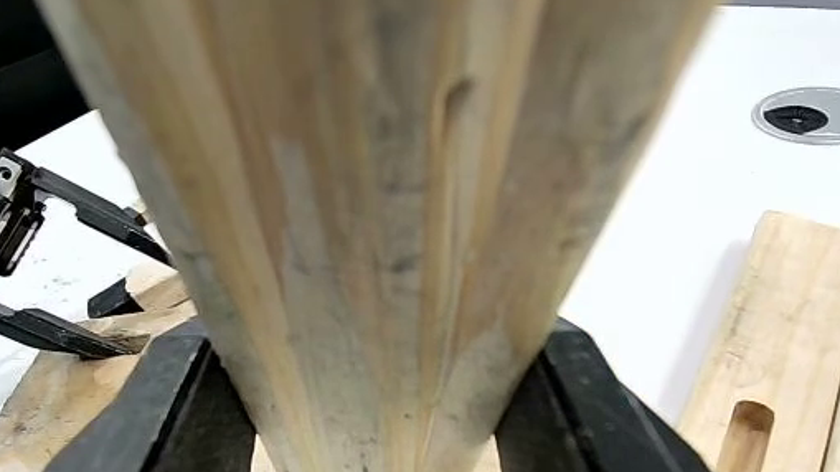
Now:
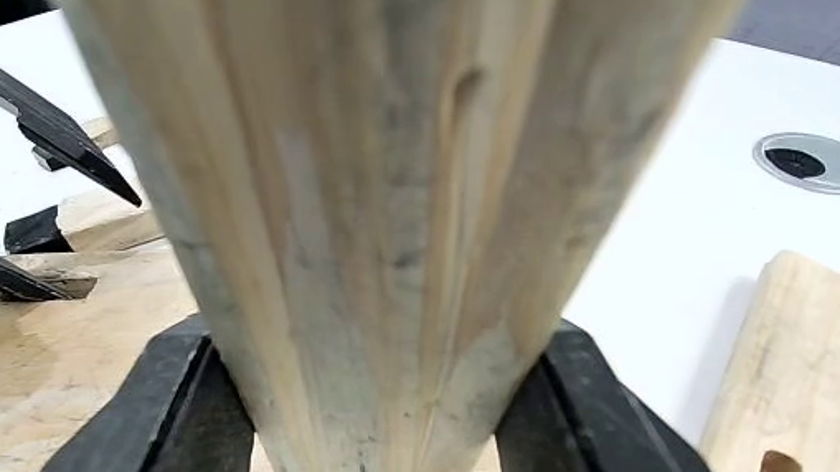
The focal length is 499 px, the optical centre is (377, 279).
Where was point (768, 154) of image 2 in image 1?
[767, 115]
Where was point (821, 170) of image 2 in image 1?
[823, 122]
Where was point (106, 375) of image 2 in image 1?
hidden
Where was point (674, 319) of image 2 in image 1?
[662, 290]
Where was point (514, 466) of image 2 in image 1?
on the gripper
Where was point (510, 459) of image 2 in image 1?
on the gripper
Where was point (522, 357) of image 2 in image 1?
on the gripper
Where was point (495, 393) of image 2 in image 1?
on the gripper
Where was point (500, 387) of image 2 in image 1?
on the gripper
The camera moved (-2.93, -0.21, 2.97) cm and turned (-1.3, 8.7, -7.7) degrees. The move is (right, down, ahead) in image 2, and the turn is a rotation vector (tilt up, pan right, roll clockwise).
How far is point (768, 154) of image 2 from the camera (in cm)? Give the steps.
In image 1: (767, 115)
Lens distortion: small
With the camera's turn undone = (767, 115) rotated by (1.3, -8.7, 7.7) degrees = (676, 164)
Parallax in x = 676 - 768 = -92 px
Pixels from centre = 676 - 377 = 299 px
Depth = (focal length × move right - pixels from centre × move ahead) / parallax = (499 × (-2.93) - 299 × 2.97) / (-92) = (-1462.07 - 888.03) / (-92) = -2350.1 / (-92) = 25.5 cm
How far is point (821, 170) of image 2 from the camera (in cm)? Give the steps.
In image 1: (823, 122)
Lens distortion: small
With the camera's turn undone = (823, 122) rotated by (1.3, -8.7, 7.7) degrees = (719, 178)
Parallax in x = 719 - 821 = -102 px
Pixels from centre = 719 - 377 = 342 px
Depth = (focal length × move right - pixels from centre × move ahead) / parallax = (499 × (-2.93) - 342 × 2.97) / (-102) = (-1462.07 - 1015.74) / (-102) = -2477.81 / (-102) = 24.3 cm
